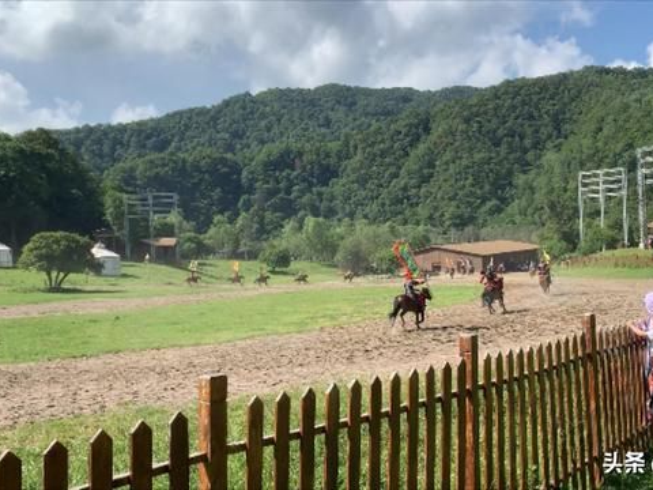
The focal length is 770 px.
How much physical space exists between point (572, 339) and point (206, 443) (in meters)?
3.91

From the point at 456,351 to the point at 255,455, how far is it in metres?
13.4

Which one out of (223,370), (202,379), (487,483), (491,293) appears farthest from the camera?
(491,293)

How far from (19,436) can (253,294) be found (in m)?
39.1

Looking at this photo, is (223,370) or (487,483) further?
(223,370)

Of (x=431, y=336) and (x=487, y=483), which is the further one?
(x=431, y=336)

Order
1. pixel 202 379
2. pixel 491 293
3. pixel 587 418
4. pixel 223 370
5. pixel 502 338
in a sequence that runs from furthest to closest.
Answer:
pixel 491 293, pixel 502 338, pixel 223 370, pixel 587 418, pixel 202 379

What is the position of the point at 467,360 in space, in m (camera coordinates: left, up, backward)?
(-0.95, -0.77, -5.12)

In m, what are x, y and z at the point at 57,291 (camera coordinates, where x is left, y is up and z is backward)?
(18.03, -3.16, -52.56)

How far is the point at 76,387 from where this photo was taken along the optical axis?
14196mm

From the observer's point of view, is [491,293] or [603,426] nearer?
[603,426]

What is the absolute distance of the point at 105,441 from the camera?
297 centimetres

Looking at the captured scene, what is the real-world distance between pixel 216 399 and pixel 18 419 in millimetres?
8776

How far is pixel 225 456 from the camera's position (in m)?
3.49

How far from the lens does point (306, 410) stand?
3.78 m

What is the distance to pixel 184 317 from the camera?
31.1m

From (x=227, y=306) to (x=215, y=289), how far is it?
23392mm

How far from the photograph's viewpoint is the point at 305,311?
1280 inches

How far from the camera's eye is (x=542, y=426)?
583 cm

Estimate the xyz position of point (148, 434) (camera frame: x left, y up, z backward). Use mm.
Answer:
(711, -762, -3121)

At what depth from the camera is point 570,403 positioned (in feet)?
20.4

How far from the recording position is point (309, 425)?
3.83m

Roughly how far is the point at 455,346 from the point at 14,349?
1194cm
